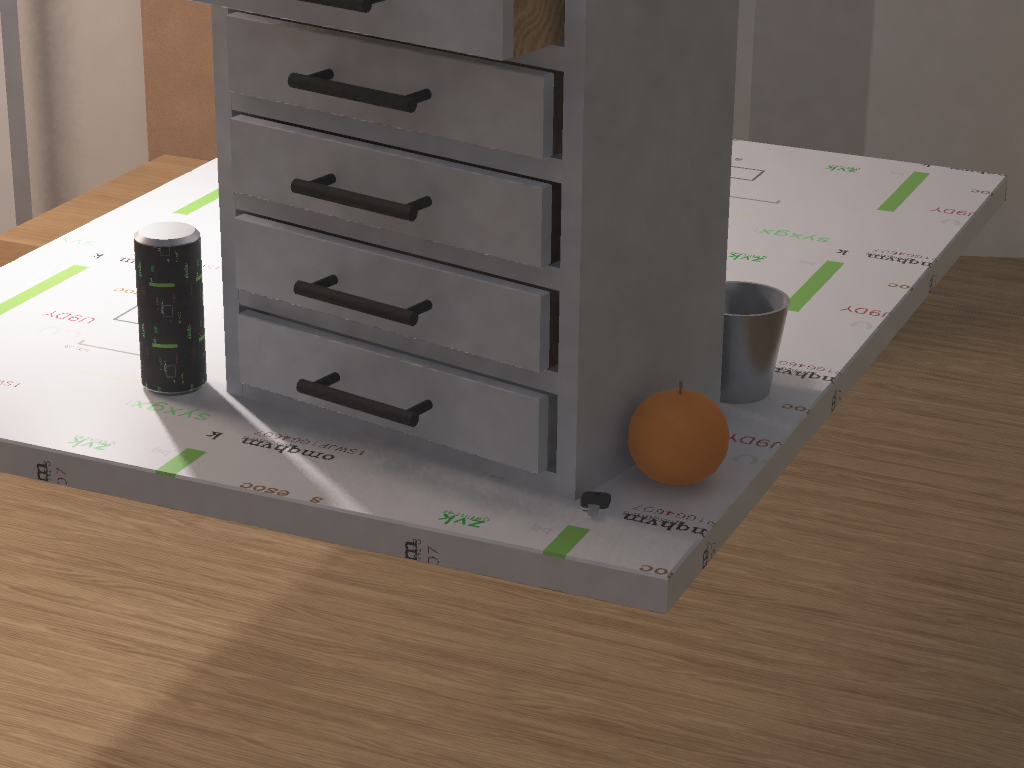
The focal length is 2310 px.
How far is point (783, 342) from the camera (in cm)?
199.9
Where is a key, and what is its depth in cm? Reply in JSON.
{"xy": [595, 502], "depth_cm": 168.8}
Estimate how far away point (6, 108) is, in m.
4.065
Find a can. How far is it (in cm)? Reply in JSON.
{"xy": [170, 308], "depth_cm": 184.2}
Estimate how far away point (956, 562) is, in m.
3.040
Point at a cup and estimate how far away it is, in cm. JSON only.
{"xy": [751, 340], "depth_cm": 184.1}
